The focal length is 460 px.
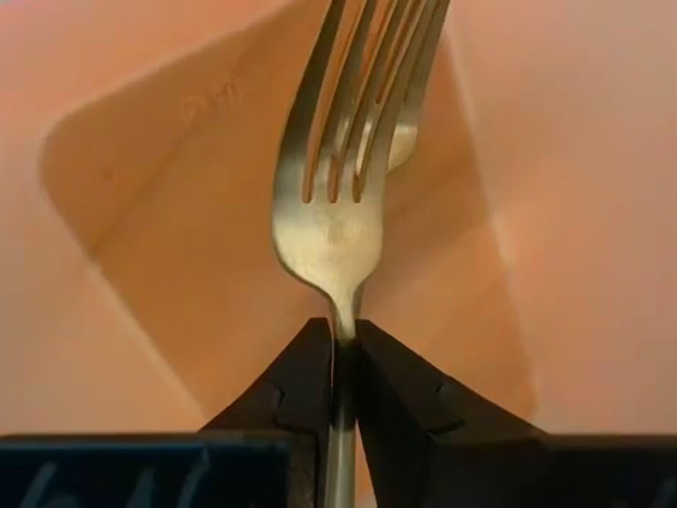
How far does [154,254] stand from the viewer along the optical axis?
12.0 cm

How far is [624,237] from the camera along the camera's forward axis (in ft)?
0.505

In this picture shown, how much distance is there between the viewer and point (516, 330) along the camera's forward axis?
0.160 metres

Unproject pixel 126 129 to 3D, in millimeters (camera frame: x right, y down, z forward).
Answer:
(-52, -30, 106)

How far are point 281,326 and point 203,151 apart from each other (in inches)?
2.24

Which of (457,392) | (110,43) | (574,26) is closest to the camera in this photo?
(457,392)

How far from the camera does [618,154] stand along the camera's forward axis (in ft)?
0.461

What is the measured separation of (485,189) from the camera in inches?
5.33

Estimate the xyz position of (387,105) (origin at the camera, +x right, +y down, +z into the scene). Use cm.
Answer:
(1.0, -3.3, 10.1)

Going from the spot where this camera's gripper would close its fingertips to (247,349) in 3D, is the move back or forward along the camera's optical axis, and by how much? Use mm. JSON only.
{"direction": "forward", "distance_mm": 29}

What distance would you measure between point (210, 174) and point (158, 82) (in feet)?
0.081

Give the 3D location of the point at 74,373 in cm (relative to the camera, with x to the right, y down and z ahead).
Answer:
(-7.9, 3.6, 12.9)

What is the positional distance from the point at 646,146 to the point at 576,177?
0.022 metres

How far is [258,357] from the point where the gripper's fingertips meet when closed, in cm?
4.3

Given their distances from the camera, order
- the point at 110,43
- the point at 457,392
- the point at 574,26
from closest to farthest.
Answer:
the point at 457,392, the point at 110,43, the point at 574,26

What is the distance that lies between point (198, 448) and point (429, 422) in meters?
0.037

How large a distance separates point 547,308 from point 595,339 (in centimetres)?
2.7

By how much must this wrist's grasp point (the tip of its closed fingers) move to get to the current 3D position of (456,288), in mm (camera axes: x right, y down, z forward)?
(36, -9, 37)

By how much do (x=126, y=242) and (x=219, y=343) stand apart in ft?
0.135

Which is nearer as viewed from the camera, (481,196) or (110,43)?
(110,43)

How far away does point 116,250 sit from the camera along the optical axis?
0.386ft

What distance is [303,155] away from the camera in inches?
3.93

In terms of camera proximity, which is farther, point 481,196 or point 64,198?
point 481,196

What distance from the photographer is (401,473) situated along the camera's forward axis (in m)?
0.069

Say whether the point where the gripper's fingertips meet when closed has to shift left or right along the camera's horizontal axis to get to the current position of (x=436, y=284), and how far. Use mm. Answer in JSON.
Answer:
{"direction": "right", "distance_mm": 30}

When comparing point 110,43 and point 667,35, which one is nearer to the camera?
point 110,43

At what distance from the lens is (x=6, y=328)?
11.9 cm
